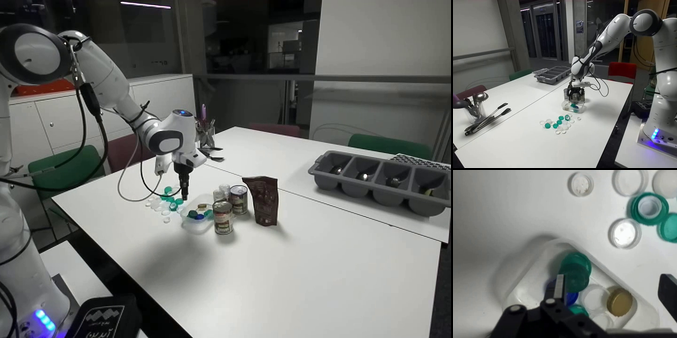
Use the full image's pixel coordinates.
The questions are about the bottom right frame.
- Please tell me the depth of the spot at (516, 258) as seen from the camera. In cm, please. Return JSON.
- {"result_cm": 26.2}
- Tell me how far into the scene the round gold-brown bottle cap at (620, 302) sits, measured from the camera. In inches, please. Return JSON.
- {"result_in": 11.0}
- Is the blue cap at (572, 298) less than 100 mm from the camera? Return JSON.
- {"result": false}
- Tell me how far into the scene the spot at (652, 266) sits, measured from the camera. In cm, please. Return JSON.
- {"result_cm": 28.6}
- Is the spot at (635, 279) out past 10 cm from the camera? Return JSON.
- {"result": true}
